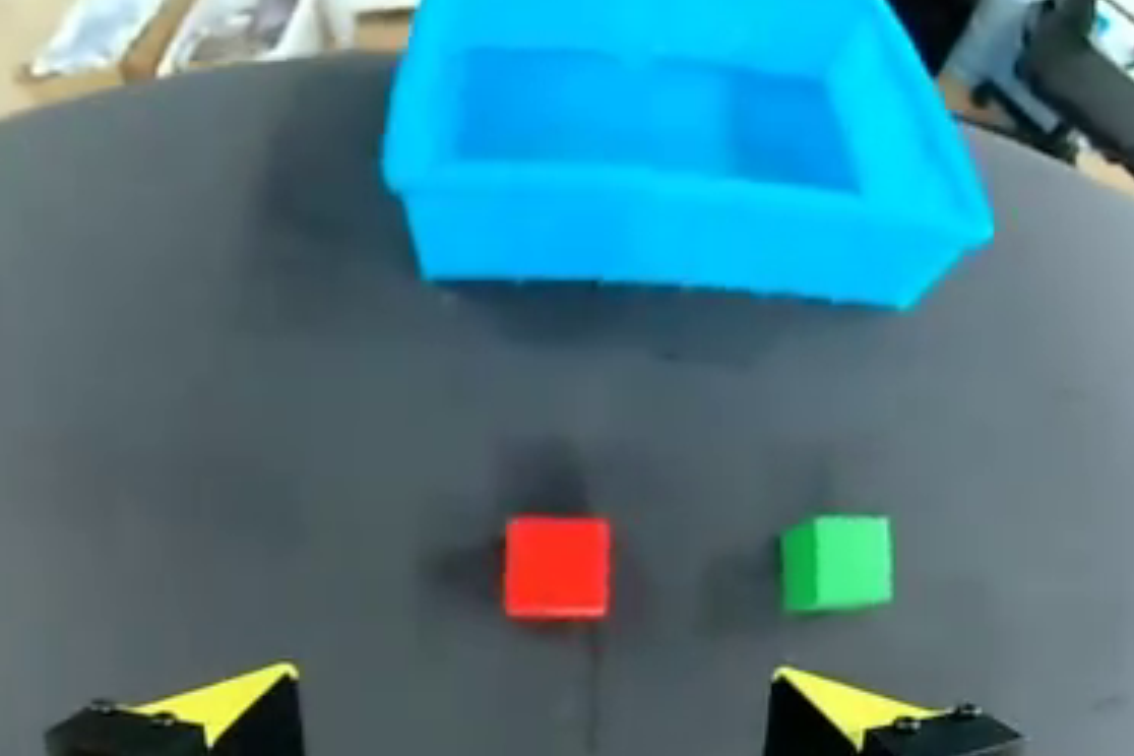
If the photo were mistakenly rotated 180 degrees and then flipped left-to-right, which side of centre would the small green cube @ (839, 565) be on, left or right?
right
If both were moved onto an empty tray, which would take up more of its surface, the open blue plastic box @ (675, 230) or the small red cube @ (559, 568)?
the open blue plastic box
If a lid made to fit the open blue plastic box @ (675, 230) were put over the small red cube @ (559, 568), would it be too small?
no
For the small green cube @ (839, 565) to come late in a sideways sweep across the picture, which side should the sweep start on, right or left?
left
